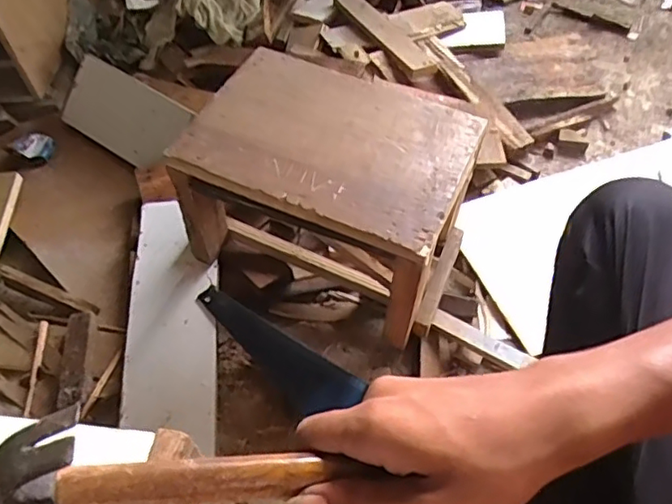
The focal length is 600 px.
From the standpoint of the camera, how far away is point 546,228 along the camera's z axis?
1009mm

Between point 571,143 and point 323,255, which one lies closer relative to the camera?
point 323,255

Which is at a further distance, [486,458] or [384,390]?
[384,390]

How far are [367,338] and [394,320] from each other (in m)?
0.101

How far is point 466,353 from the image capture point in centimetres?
79.5

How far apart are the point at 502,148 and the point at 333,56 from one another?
37.3 centimetres

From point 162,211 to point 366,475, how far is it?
0.696m

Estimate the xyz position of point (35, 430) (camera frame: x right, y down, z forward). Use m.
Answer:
(-0.122, 0.073, 0.243)

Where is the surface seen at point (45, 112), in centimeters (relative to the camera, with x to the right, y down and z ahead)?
(-57.6, -27.7, 118.7)

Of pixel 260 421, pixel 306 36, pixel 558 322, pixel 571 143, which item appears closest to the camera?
pixel 558 322

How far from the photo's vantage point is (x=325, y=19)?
1229 mm

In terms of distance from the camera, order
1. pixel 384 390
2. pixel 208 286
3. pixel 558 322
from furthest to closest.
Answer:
pixel 208 286, pixel 558 322, pixel 384 390

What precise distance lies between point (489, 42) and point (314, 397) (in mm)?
806

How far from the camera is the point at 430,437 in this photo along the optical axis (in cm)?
26.5

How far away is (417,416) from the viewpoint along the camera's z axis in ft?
0.889

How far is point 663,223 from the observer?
0.503 metres

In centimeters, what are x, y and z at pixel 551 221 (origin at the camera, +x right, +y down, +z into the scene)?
(36.3, -5.1, 100.7)

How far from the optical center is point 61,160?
1.061m

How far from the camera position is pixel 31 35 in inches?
44.70

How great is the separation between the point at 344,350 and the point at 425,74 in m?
0.555

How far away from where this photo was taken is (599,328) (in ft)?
1.733

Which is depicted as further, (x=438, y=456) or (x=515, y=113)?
(x=515, y=113)

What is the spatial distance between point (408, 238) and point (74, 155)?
28.64 inches
